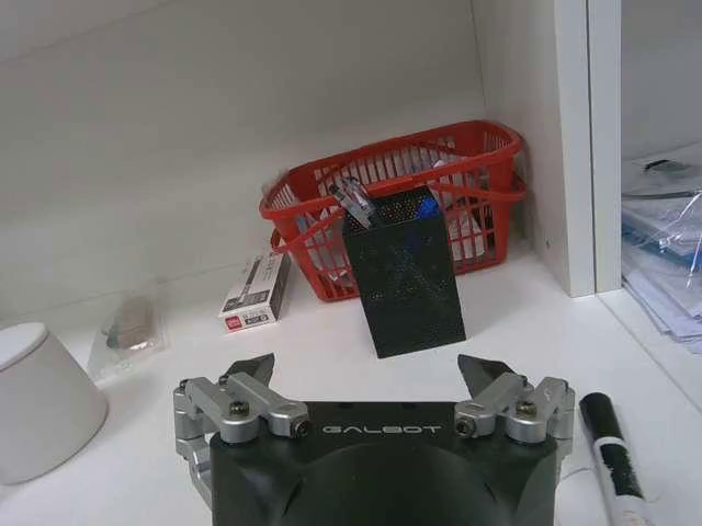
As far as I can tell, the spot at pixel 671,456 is 214 millimeters from the camera.
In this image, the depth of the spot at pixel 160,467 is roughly 306 millimeters.
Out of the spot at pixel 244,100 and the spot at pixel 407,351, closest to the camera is the spot at pixel 407,351.
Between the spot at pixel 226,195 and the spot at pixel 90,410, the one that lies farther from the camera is the spot at pixel 226,195.
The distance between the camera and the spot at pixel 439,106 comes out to 510 millimeters.
